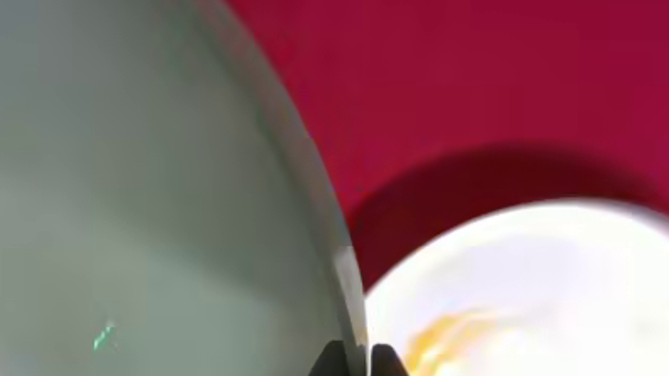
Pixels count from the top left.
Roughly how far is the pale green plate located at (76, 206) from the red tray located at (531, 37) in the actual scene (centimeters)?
16.2
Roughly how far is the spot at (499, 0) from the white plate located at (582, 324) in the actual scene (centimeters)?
13.2
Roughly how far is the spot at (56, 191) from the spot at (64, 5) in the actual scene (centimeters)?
3.9
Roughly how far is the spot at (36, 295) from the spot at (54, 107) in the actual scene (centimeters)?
4.5
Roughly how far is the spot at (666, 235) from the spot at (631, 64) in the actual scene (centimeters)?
6.9
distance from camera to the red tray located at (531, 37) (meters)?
0.198
